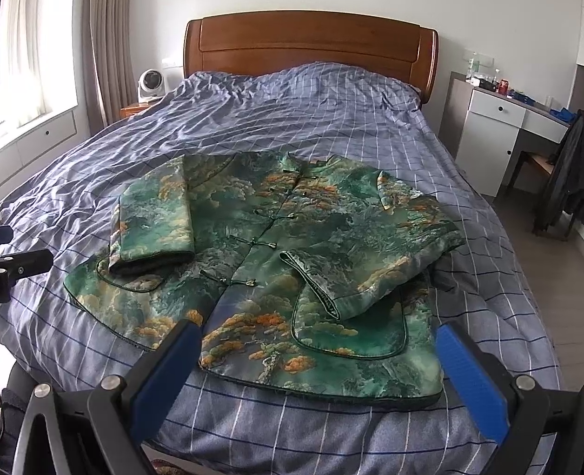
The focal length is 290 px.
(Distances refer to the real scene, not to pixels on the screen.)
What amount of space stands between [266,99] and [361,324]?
62.23 inches

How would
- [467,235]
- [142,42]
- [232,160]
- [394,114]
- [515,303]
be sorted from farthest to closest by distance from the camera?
[142,42], [394,114], [232,160], [467,235], [515,303]

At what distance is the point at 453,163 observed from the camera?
3.095ft

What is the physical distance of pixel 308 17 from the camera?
5.602ft

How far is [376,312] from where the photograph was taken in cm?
34.8

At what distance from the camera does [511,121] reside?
1.454 metres

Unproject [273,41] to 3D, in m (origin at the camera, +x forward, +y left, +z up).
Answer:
(1.850, 0.177, 1.519)

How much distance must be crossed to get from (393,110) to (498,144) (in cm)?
91.7

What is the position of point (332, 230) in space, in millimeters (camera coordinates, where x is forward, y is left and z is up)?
(514, -73, 12)

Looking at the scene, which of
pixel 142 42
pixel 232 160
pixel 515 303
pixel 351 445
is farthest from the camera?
pixel 142 42

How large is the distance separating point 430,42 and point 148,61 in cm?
259.7

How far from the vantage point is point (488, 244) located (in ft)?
1.614

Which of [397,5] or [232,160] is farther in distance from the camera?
[397,5]

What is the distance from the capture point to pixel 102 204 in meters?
0.616

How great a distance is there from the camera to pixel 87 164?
80.8 centimetres

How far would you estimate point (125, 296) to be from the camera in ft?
1.173

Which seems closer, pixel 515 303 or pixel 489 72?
pixel 515 303

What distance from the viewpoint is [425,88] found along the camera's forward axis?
1.804 meters

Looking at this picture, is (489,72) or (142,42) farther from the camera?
(142,42)

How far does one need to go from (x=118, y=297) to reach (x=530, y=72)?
3055 mm

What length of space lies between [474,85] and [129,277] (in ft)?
7.016

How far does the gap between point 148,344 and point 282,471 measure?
21.8 centimetres

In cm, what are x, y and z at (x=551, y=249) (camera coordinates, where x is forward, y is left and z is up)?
(146.5, -189.8, -9.5)
